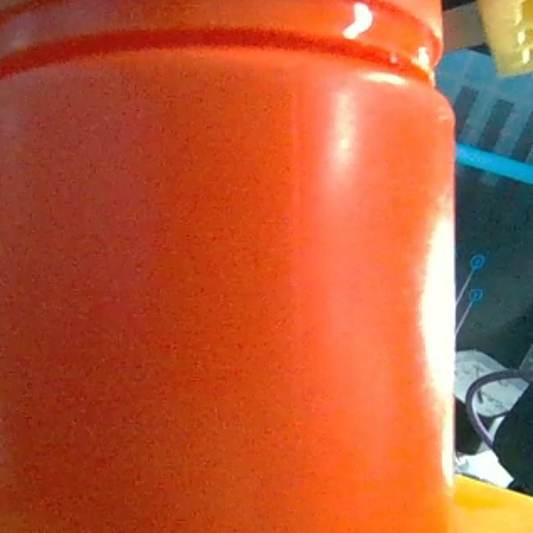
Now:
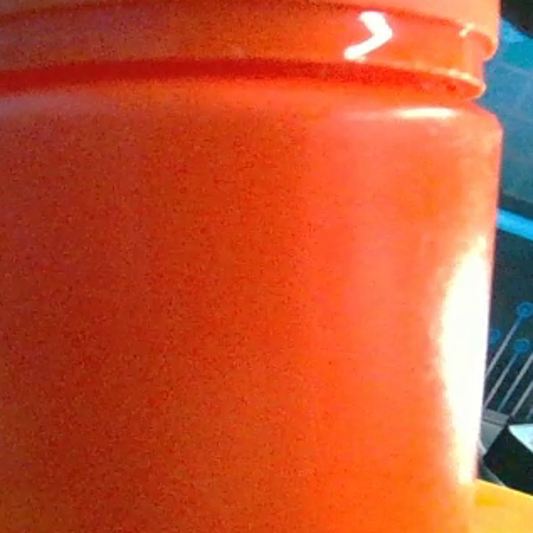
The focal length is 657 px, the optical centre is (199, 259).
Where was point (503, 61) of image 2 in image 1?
hidden
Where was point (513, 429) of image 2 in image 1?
hidden
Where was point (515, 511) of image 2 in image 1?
on the gripper
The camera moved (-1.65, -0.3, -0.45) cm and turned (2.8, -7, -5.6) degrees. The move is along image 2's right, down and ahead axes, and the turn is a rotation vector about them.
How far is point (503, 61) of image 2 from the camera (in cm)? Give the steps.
Same point in image 1: hidden, so can't triangulate
Depth by eye ≈ 58.2 cm
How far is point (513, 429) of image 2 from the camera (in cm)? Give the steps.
Same point in image 1: hidden, so can't triangulate
Depth by eye ≈ 60.3 cm
